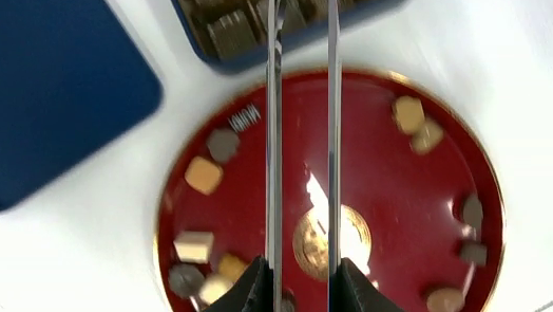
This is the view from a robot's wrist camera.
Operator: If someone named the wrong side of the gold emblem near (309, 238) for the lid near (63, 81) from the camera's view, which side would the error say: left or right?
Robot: right
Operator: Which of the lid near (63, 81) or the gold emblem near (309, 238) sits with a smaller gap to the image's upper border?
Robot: the lid
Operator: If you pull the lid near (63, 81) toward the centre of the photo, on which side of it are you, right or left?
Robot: right
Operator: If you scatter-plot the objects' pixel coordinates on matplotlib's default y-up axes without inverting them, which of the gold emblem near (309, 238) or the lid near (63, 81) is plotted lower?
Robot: the lid
